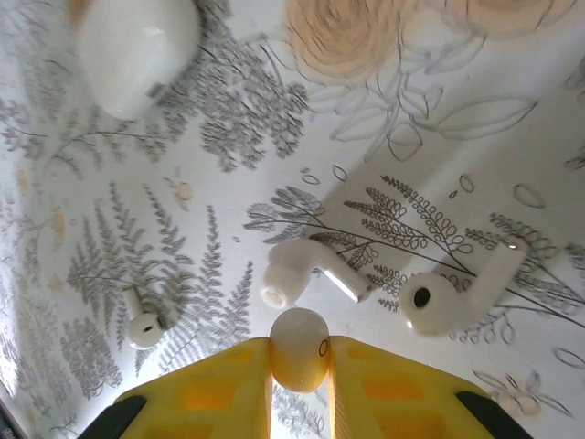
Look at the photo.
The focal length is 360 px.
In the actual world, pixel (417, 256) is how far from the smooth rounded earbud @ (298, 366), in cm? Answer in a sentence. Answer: The Euclidean distance from pixel (417, 256) to the smooth rounded earbud @ (298, 366) measures 4.2 centimeters.
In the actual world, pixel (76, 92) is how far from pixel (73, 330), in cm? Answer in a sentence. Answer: The Euclidean distance from pixel (76, 92) to pixel (73, 330) measures 14.7 centimeters.
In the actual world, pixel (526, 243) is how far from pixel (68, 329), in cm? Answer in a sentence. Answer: The Euclidean distance from pixel (526, 243) to pixel (68, 329) measures 26.2 centimeters.
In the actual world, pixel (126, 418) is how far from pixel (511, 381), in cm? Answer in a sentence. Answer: The Euclidean distance from pixel (126, 418) to pixel (511, 381) measures 8.5 centimeters.
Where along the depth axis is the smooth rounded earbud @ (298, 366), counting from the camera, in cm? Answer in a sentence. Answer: In this image, the depth of the smooth rounded earbud @ (298, 366) is roughly 8.7 centimeters.
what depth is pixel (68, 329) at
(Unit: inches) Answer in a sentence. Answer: Pixel (68, 329) is at a depth of 9.2 inches.
